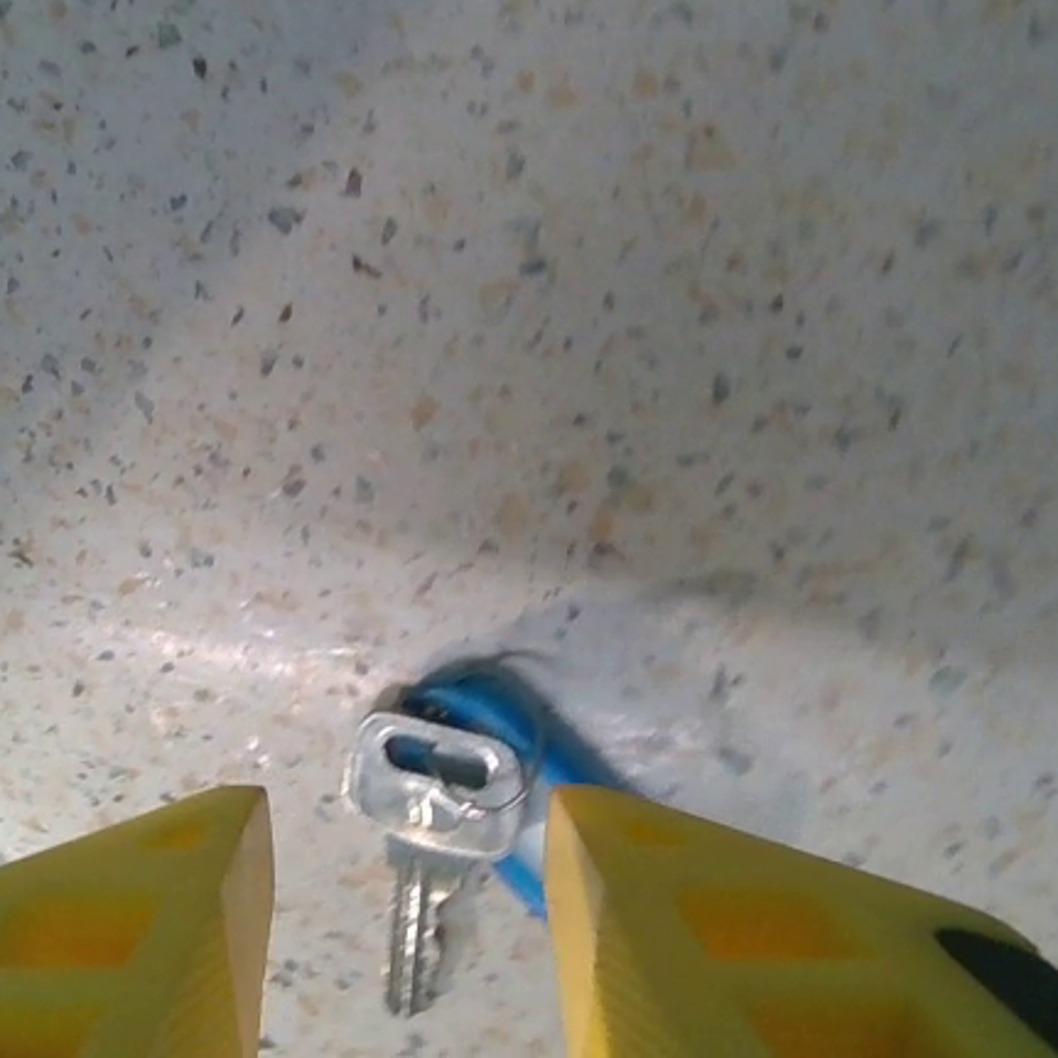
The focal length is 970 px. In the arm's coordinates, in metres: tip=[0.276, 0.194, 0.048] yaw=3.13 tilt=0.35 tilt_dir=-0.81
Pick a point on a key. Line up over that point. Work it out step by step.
Key: pixel (435, 786)
Going straight down, the gripper lands at: (475, 680)
Offset right in the image ≈ -0.006 m
Offset up in the image ≈ -0.016 m
Image right, in the arm's axes = (cos(yaw), sin(yaw)) = (cos(3.13), sin(3.13)) = (-1.000, 0.012)
Image up, in the arm's axes = (-sin(yaw), cos(yaw)) = (-0.012, -1.000)
Move = offset right × image right + offset up × image up = -0.006 × (-1.000, 0.012) + (-0.016) × (-0.012, -1.000) = (0.006, 0.016) m
Target = tip + move = (0.276, 0.194) + (0.006, 0.016) = (0.282, 0.210) m
Length of the move = √(0.006² + 0.016²) = 0.017 m
Lined up to begin with (within 0.02 m)? 0.017 < 0.02, so yes
